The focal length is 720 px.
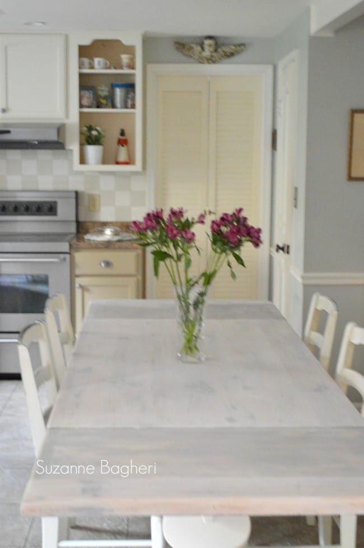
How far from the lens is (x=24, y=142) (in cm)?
472

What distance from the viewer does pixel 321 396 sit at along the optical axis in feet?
6.87

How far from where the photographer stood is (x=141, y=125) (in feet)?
15.5

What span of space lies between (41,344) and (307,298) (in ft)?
6.23

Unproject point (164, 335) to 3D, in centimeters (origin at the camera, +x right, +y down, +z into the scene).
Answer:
(-7, 24, 285)

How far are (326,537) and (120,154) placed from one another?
311 centimetres

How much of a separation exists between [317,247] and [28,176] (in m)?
2.18

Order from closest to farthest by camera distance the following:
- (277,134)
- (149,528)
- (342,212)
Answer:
(149,528)
(342,212)
(277,134)

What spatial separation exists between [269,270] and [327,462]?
3493 millimetres

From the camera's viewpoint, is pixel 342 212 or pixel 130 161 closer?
pixel 342 212

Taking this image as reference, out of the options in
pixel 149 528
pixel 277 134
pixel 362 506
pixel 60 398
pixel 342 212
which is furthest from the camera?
pixel 277 134

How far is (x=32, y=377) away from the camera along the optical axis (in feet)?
7.16

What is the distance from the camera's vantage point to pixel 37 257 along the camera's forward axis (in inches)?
178

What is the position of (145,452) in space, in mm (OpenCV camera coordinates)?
(-86, 416, 1686)

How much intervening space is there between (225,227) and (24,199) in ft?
9.70

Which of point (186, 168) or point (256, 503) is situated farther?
point (186, 168)

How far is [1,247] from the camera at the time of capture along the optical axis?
4527mm

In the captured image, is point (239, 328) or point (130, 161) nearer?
point (239, 328)

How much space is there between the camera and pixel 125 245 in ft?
15.2

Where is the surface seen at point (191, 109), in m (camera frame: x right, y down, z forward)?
(0.06, -1.13, 4.95)

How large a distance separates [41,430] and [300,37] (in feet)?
9.06

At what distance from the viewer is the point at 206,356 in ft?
8.37

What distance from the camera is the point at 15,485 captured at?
10.2 ft
